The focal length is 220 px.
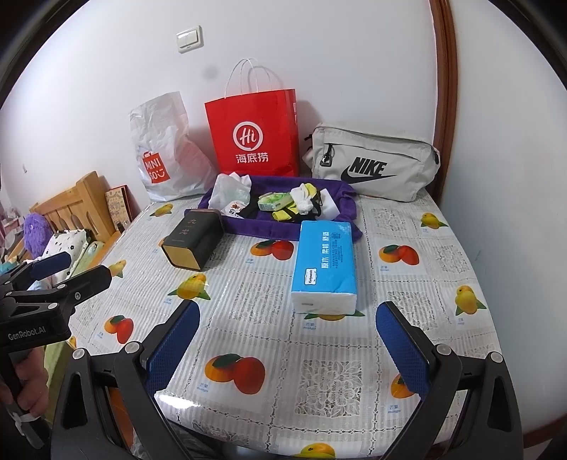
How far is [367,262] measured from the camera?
14.79 inches

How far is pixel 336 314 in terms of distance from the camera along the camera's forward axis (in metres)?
0.30

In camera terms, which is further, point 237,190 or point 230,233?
point 237,190

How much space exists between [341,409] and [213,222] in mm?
388

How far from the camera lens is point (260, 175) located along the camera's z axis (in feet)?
1.96

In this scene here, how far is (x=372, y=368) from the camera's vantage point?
0.758 ft

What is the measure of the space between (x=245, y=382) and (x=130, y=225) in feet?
1.90

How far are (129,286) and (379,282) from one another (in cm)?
48.7

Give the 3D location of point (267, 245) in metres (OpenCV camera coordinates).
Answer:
(-0.042, 0.008, 0.433)

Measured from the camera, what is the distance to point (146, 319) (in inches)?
12.13

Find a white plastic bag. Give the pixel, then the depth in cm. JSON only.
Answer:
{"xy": [227, 189], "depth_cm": 51.1}

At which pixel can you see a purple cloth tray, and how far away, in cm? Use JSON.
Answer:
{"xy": [248, 226], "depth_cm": 44.4}

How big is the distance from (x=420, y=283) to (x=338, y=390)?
0.23 m

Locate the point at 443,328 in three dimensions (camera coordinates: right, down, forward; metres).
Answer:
(0.237, 0.134, 0.250)

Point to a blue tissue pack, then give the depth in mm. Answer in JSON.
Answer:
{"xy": [324, 260], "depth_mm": 308}

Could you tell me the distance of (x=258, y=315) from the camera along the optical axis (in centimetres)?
31.1

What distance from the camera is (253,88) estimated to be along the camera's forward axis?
54.6 cm

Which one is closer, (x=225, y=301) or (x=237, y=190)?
(x=225, y=301)

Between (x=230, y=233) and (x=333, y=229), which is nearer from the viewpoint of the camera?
(x=333, y=229)

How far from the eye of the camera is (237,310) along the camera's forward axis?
1.052 feet

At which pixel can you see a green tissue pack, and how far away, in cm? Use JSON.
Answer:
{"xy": [273, 202], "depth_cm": 46.2}

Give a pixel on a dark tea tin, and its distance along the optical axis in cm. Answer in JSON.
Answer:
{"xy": [193, 242], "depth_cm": 36.5}
